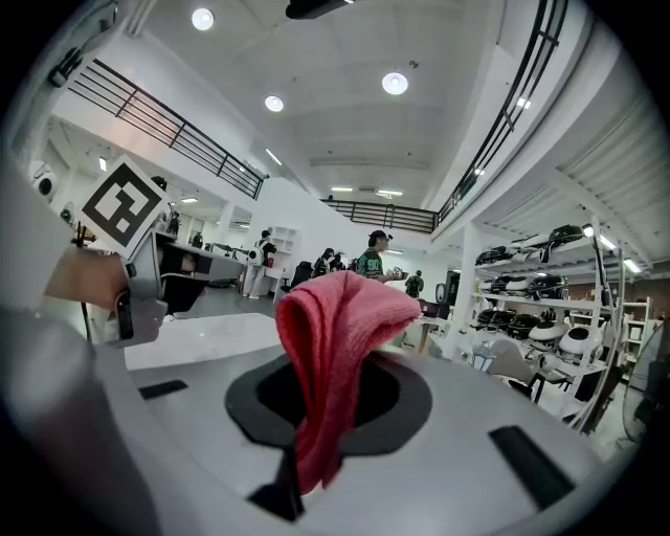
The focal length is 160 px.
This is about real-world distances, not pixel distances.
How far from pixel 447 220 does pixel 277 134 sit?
245.74 inches

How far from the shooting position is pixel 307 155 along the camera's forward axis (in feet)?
20.15

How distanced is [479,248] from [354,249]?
2.55 m

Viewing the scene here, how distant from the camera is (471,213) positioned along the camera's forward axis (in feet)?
6.80

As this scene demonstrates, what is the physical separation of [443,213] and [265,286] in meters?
5.58

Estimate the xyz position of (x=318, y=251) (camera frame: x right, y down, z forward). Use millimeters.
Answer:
(-399, -241, 3868)

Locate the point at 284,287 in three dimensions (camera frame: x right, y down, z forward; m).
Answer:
(-1.161, 0.594, 3.485)

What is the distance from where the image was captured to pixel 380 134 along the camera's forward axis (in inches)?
170.89

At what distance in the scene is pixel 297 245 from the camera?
12.938ft

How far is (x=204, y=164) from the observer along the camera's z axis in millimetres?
3080

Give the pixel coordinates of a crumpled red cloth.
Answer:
(333,344)

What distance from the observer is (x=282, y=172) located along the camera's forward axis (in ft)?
21.56

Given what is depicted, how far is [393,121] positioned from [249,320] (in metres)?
5.91

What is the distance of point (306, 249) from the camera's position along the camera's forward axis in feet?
12.87

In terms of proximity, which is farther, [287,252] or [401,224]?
[401,224]

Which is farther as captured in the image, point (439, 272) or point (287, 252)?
point (439, 272)

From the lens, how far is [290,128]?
481.3cm

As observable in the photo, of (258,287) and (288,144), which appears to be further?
(288,144)
